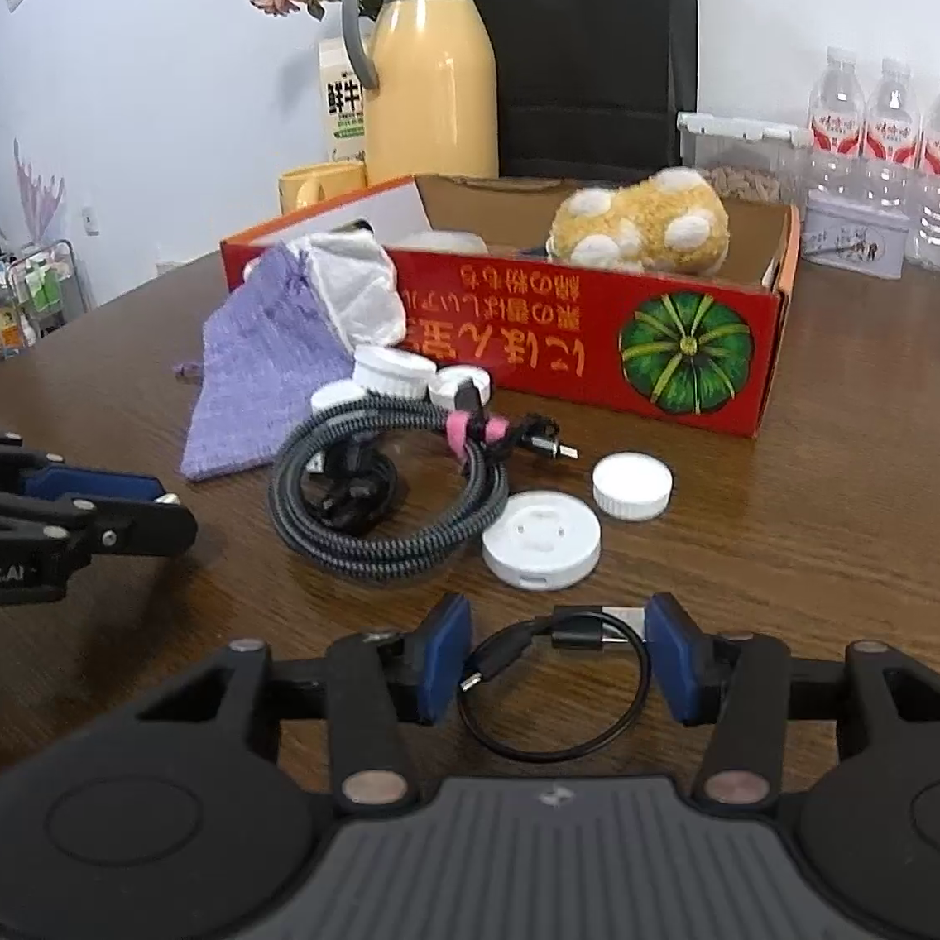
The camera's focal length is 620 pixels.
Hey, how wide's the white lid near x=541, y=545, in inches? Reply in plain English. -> To fit around the white lid near x=541, y=545, the fingers should spread 1.5 in.
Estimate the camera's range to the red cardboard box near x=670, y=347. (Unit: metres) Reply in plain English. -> The estimated depth of the red cardboard box near x=670, y=347 from the camera is 0.261 m.
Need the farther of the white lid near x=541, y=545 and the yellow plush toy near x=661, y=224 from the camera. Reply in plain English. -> Between the yellow plush toy near x=661, y=224 and the white lid near x=541, y=545, the one that lies farther from the camera is the yellow plush toy.
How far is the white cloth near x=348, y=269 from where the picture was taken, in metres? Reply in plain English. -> Measured from the camera, the white cloth near x=348, y=269 is 0.284 m away.
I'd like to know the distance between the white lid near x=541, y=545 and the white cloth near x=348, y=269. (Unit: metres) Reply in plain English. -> The straight-line distance between the white lid near x=541, y=545 and the white cloth near x=348, y=269 is 0.177 m.
